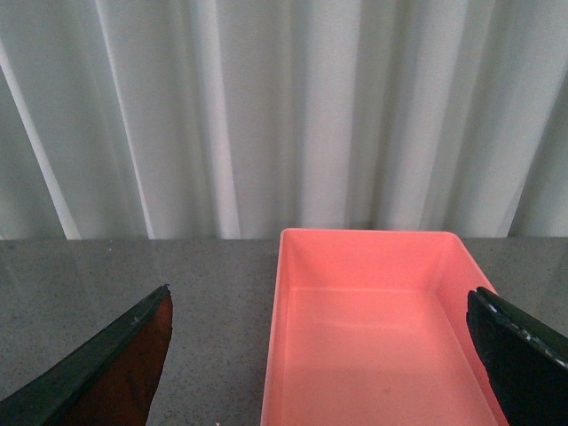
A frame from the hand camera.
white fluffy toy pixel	not in the image
